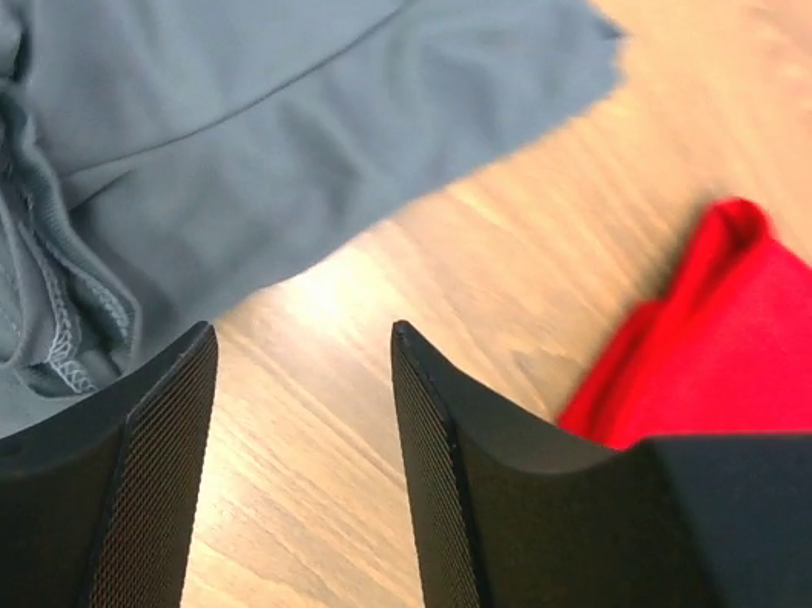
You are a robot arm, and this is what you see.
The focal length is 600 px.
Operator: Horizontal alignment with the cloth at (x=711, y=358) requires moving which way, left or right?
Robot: right
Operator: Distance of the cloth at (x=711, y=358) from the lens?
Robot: 25.3 cm
